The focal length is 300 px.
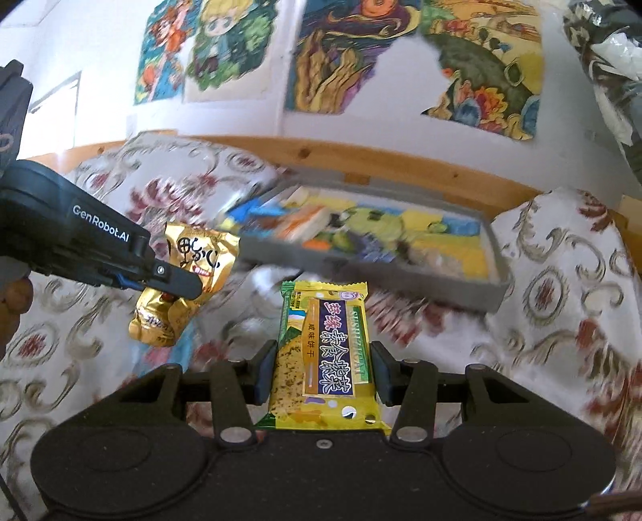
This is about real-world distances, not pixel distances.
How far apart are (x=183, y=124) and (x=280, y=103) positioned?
299 millimetres

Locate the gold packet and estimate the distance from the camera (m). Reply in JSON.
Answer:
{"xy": [204, 251], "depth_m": 0.201}

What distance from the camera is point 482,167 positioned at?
0.508 metres

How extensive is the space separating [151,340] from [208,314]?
10.2 centimetres

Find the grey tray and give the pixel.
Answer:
[495, 280]

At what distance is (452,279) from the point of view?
0.279 m

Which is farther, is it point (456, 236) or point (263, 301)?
point (456, 236)

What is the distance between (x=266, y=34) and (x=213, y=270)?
0.640m

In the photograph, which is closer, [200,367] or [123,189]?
[200,367]

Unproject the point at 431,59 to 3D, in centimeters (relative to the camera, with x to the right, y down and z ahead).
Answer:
(21.1, -43.0, 45.2)

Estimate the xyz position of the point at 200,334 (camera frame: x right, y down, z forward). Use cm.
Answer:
(-12.4, 5.8, 27.7)

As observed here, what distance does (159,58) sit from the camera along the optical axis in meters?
0.610

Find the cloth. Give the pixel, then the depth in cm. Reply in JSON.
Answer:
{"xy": [562, 280], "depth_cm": 23.7}

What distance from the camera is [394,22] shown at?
1.438 feet

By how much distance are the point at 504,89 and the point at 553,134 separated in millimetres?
135

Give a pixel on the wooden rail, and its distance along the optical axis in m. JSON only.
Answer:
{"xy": [361, 156], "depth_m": 0.517}

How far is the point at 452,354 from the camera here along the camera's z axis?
0.728 ft

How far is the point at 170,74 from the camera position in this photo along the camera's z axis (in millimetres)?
620

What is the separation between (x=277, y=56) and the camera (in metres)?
0.535

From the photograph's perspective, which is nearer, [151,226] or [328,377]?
[328,377]

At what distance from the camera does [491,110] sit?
45.8 cm

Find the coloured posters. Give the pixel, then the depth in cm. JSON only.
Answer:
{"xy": [353, 55], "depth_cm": 49.6}
